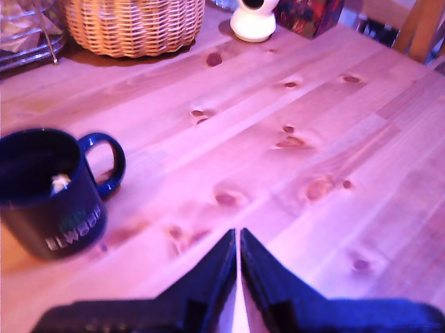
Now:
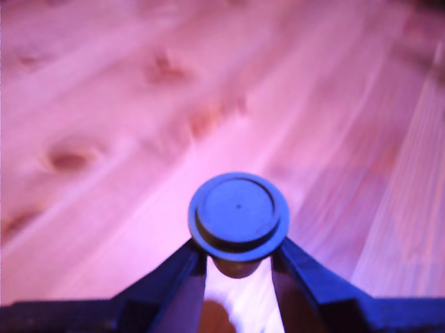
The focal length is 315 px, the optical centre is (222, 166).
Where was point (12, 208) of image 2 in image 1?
[193, 224]
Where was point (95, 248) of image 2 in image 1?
hidden
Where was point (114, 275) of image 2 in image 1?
hidden
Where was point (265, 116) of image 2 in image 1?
[363, 191]
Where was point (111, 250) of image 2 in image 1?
hidden
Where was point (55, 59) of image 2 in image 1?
[215, 115]
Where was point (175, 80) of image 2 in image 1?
[297, 148]
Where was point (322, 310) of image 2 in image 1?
on the gripper
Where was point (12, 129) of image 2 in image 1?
[190, 167]
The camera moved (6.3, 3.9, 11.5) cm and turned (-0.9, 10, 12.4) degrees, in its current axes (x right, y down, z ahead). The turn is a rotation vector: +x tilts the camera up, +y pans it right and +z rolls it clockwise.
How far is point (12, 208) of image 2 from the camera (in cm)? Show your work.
Match in image 1: (193, 224)
Lens distortion: small
Without the rotation = (193, 224) rotated by (0.9, -10, -12.4) degrees = (150, 232)
Shift in x = 150 - 12 = 138 px
Pixels from centre = 150 - 222 = -72 px
Depth = (focal length * move right - pixels from centre * move ahead) / shift = (315 * 6.3 - (-72) * 11.5) / 138 = (1984.5 - (-828)) / 138 = 2812.5 / 138 = 20.4 cm
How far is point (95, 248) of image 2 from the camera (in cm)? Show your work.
Match in image 1: hidden, so can't triangulate
Depth by eye ~ 19.2 cm
